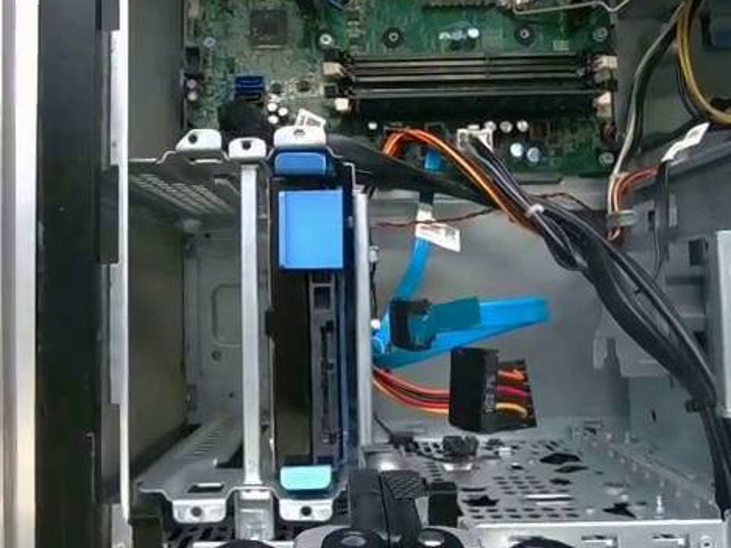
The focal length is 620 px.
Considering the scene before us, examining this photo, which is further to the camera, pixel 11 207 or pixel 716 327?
pixel 11 207

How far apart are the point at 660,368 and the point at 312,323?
0.618ft

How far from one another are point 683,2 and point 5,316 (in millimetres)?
431

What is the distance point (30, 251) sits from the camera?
14.25 inches

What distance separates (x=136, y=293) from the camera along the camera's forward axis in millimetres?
272

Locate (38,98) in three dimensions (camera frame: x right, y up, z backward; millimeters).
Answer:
(-103, 55, -189)

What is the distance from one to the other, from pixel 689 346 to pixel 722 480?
5.0cm

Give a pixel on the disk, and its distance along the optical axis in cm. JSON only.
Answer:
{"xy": [310, 335], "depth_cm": 21.0}

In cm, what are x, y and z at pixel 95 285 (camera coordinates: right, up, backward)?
(-8.4, -0.4, -18.9)

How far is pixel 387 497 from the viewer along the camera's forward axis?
0.485 ft

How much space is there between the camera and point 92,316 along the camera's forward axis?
18.7 cm

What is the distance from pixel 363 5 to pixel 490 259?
6.47 inches

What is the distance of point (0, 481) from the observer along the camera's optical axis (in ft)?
1.172

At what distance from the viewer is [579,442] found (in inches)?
13.30

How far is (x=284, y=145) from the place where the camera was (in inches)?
8.07

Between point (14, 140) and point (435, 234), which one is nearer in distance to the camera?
point (435, 234)

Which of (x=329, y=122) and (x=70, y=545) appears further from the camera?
(x=329, y=122)

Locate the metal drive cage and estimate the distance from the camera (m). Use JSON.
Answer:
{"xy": [208, 347], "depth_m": 0.357}

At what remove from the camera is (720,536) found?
19.6 cm
